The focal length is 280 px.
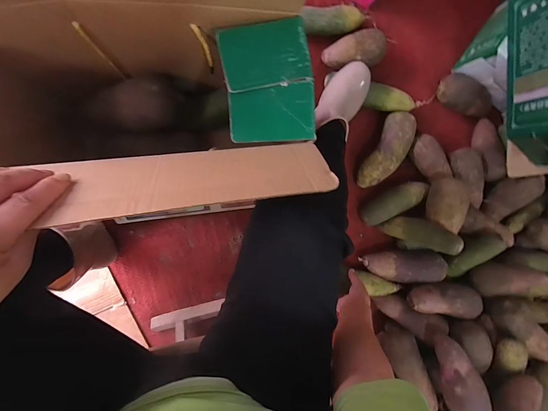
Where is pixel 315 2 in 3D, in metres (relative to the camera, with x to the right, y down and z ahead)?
(0.098, -0.477, 0.661)

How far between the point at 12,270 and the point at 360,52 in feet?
2.23

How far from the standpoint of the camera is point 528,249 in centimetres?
69.6

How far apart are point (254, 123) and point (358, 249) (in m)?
0.52

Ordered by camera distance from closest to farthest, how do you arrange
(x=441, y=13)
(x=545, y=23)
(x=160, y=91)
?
(x=160, y=91) → (x=545, y=23) → (x=441, y=13)

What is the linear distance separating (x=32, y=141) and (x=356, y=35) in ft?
2.07

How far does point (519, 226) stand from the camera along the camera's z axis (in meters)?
0.69

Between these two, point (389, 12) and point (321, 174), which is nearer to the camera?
point (321, 174)

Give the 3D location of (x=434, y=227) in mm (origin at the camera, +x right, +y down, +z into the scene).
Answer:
(343, 48, 605)

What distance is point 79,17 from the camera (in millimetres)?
290

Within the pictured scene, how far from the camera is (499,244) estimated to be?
2.071ft

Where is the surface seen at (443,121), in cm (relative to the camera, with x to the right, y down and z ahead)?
(44.1, -22.0, 73.5)

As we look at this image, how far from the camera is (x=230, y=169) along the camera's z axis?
26.3 cm

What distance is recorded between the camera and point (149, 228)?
2.133 feet

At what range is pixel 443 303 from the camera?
2.053ft

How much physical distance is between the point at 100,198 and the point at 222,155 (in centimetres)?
11.7

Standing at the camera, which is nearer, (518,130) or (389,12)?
(518,130)

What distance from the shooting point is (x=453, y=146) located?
731 millimetres

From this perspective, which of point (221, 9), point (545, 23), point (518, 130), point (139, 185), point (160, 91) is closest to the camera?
point (139, 185)

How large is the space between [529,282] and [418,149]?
371mm

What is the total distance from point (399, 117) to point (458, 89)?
0.532 ft

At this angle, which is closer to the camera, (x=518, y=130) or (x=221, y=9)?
(x=221, y=9)

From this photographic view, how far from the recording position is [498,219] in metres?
0.70
